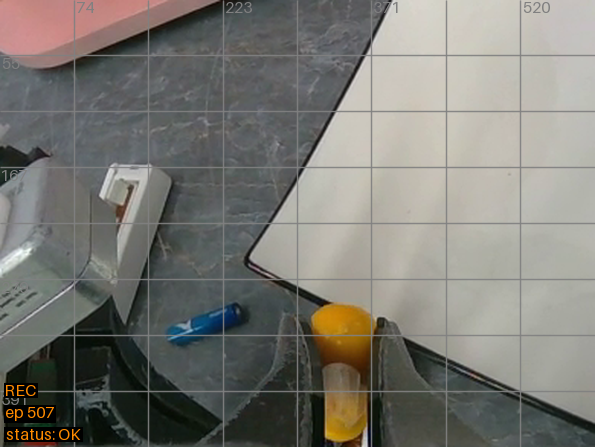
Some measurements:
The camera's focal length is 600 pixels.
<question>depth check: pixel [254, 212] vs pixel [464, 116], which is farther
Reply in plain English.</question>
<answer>Pixel [254, 212] is farther.</answer>
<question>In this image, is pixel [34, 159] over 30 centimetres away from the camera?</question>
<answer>no</answer>
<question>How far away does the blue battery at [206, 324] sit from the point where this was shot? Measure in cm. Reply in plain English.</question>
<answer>I'd say 30.7 centimetres.</answer>
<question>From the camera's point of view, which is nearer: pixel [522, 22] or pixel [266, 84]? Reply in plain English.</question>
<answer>Closer: pixel [522, 22]</answer>
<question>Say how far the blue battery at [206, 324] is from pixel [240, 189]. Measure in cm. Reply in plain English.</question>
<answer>~8.0 centimetres</answer>
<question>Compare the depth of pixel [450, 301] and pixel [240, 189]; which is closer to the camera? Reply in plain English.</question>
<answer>Pixel [450, 301] is the nearer one.</answer>
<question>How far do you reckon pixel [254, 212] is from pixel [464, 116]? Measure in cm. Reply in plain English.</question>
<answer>I'd say 12.4 centimetres.</answer>
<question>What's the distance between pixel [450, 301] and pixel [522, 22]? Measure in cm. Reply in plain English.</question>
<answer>14.2 centimetres or so.</answer>
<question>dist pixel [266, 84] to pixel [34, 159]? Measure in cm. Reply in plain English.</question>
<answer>Straight line: 21.6 centimetres.</answer>
